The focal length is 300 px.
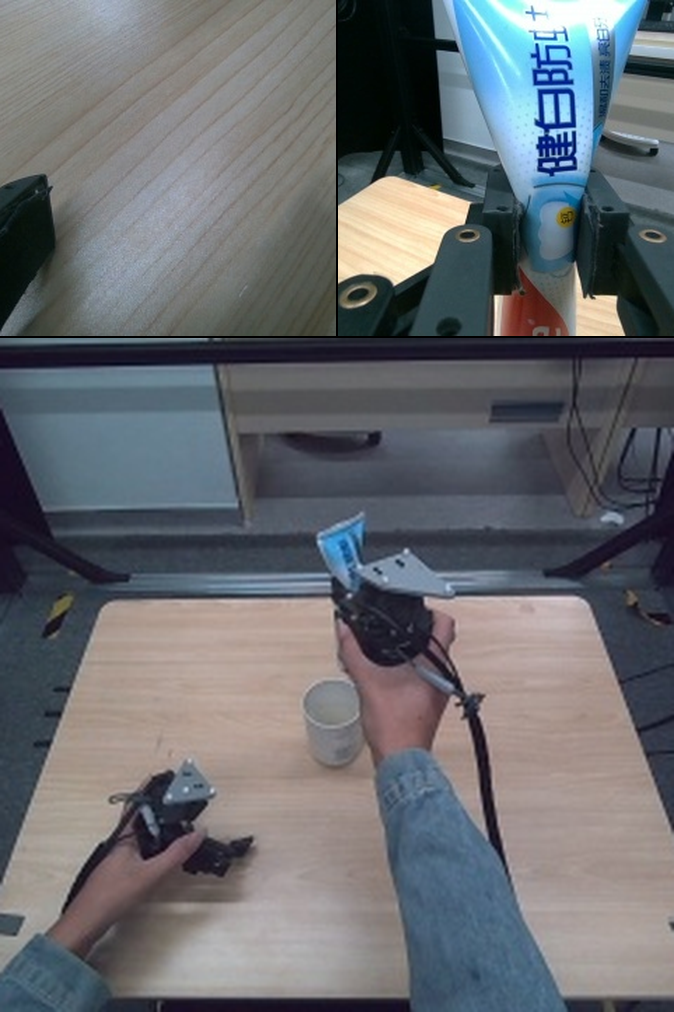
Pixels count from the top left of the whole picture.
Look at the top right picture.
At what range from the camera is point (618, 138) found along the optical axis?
1926 mm

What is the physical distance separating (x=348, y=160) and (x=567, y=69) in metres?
2.036

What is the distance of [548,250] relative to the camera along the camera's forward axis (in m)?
0.088

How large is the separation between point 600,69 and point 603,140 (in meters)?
2.119

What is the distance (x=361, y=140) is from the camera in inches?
63.67

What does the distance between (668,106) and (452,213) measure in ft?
3.850

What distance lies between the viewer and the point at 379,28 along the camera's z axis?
1282 mm

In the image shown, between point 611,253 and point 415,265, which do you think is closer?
point 611,253

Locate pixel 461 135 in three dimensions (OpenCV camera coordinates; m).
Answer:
(-0.271, -0.205, 1.896)

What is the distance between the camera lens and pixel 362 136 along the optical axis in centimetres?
161.7

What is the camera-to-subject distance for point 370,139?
1.670 meters

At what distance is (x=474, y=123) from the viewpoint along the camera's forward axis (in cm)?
180.7

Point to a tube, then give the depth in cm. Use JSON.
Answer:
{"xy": [548, 126], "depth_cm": 8.0}

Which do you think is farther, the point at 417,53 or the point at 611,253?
the point at 417,53

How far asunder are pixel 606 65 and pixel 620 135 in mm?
1974

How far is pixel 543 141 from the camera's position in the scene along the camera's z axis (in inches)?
3.17

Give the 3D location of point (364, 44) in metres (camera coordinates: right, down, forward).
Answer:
(-0.662, -0.579, 1.429)

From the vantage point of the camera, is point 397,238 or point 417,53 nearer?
point 397,238
